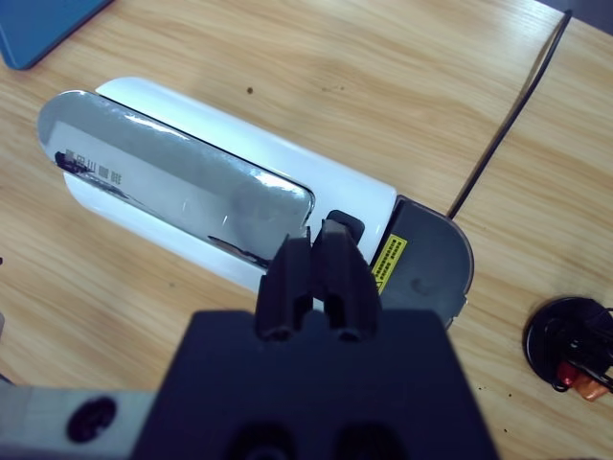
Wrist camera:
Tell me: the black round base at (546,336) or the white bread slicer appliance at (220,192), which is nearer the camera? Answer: the white bread slicer appliance
